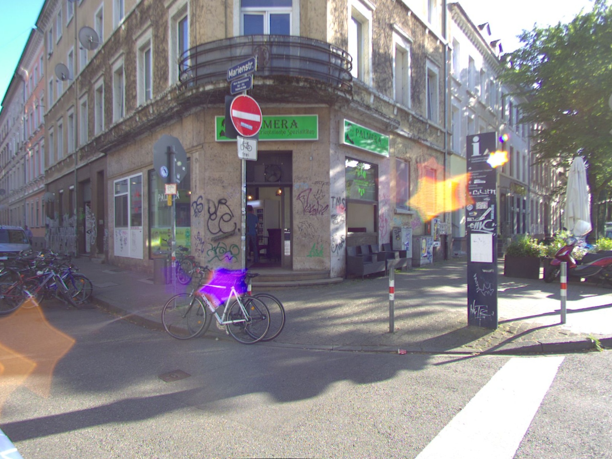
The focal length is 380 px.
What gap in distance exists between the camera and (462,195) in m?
18.2

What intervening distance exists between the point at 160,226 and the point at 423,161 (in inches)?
376

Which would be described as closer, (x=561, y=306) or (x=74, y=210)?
(x=561, y=306)

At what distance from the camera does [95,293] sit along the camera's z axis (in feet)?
29.6

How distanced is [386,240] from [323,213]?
3249mm

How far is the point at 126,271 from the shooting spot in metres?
13.0

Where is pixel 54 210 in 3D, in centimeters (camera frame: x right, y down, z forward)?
(-1600, -117, 2327)

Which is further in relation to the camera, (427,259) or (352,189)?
(427,259)

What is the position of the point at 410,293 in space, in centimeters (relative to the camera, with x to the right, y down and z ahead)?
(220, 133, 825)

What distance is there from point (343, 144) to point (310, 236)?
8.04ft

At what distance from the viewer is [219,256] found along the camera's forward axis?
9.24 meters

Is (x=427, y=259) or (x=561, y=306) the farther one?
(x=427, y=259)

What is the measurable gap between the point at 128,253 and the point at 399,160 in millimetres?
9727

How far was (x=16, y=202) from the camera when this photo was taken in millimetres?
32817

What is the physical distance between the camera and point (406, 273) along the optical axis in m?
11.4

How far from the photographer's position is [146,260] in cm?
1182

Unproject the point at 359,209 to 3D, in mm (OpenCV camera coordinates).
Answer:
(1631, -586, 11812)

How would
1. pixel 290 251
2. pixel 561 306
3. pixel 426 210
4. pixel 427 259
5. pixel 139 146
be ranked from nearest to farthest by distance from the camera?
1. pixel 561 306
2. pixel 290 251
3. pixel 139 146
4. pixel 427 259
5. pixel 426 210

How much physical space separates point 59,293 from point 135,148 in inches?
225

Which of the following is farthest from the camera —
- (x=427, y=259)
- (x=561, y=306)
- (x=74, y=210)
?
(x=74, y=210)

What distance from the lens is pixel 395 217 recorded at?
1253 cm

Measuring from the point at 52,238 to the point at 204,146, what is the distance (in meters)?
18.6

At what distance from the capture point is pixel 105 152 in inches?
565
